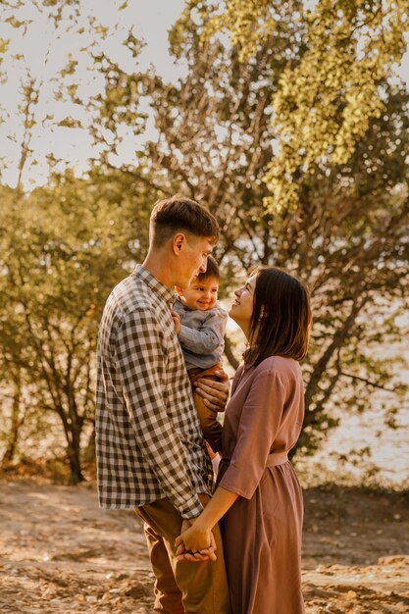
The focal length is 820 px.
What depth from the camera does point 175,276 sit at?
2.91 meters

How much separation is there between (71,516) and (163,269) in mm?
7855

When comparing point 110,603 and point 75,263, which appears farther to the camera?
point 75,263

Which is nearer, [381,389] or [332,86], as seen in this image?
[332,86]

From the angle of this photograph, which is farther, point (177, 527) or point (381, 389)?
point (381, 389)

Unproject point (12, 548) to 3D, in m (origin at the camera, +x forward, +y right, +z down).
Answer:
(8.42, -1.98, 2.49)

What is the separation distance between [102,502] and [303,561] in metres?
6.45

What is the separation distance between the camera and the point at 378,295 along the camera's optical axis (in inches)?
483

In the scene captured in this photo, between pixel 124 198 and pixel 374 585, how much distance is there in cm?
781

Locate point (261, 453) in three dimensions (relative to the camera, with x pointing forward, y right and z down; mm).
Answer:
(2729, 190, 490)

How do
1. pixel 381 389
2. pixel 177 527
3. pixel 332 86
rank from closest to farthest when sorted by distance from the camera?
1. pixel 177 527
2. pixel 332 86
3. pixel 381 389

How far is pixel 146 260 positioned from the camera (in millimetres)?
2928

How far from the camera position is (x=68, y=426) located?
526 inches

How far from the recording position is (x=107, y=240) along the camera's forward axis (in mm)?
12102

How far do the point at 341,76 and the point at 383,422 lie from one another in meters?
7.62

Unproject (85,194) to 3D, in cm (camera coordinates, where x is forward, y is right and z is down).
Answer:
(1254, -182, -172)

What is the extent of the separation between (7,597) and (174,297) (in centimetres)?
276

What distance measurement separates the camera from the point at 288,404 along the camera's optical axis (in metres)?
2.81

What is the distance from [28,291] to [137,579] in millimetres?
7705

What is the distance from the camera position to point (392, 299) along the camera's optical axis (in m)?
12.3

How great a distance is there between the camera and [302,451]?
12352mm

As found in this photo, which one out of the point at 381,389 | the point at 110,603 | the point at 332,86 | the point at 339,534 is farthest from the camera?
the point at 381,389

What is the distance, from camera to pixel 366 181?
439 inches
